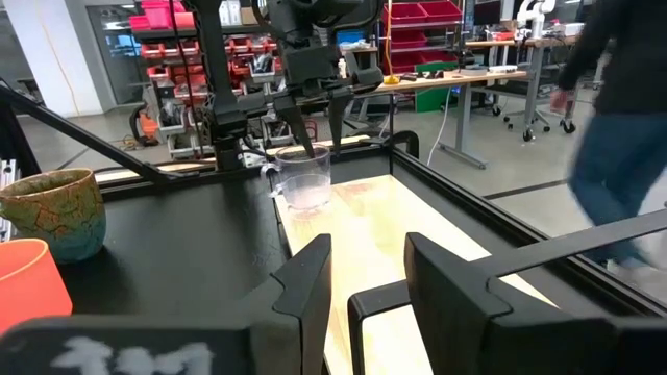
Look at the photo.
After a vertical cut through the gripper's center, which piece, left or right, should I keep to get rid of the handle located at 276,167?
right
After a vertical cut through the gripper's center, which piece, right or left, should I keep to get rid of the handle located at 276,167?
right
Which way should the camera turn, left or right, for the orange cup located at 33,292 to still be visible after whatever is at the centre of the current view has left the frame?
left
